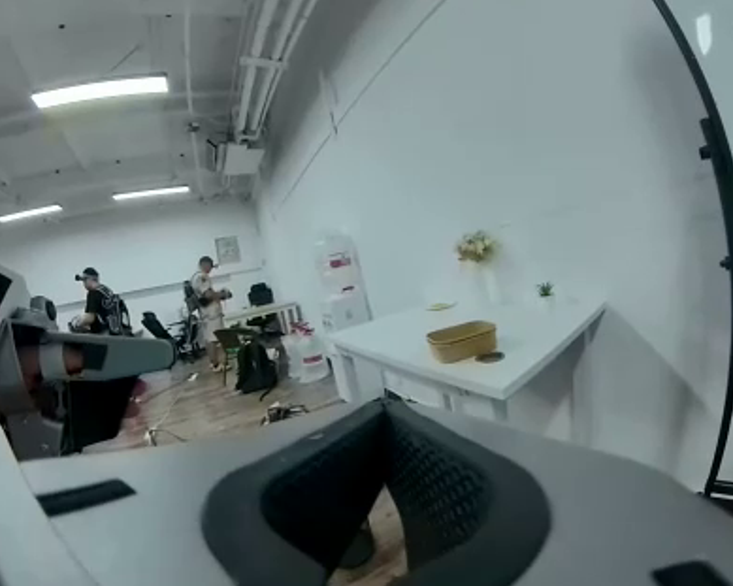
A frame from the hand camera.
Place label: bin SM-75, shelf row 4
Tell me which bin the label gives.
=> The label gives bin SM-75.
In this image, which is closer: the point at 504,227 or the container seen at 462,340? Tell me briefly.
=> The container seen at 462,340, by the look of it.
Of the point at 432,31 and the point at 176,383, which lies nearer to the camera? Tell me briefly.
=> The point at 432,31 is the nearer one.
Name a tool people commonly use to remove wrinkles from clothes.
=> A clothes iron
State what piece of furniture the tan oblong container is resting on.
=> The tan oblong container is on the white table.
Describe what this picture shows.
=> A wide-angle view of a white-walled room with a white table holding a tan basket-like container and plants, while two people in caps stand in the background near chairs and bags.
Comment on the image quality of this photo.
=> The image is slightly soft and dull in color, with noticeable wide-angle distortion.
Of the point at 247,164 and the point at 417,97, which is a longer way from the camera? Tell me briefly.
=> It would be the point at 247,164.
